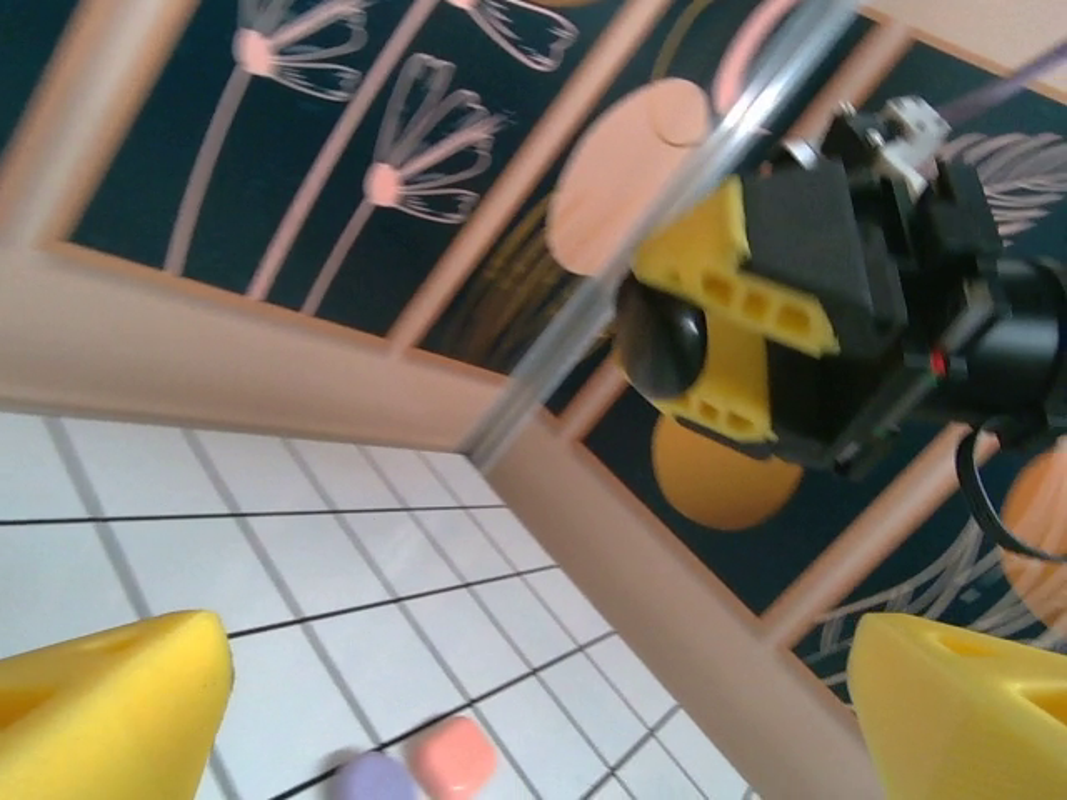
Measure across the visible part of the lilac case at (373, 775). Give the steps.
Physical span: about 4.2 cm
Opposite edges: (335, 775), (409, 775)
Span in pixels = 409 - 335 = 74 px
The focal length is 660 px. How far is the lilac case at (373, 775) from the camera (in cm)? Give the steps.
Distance = focal length * physical span / span in pixels = 660 * 4.2 / 74 = 37.5 cm
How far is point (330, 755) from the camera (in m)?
0.38
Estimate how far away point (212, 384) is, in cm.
56.6
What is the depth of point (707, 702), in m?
0.76
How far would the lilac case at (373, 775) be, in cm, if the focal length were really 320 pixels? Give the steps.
Distance = focal length * physical span / span in pixels = 320 * 4.2 / 74 = 18.2 cm
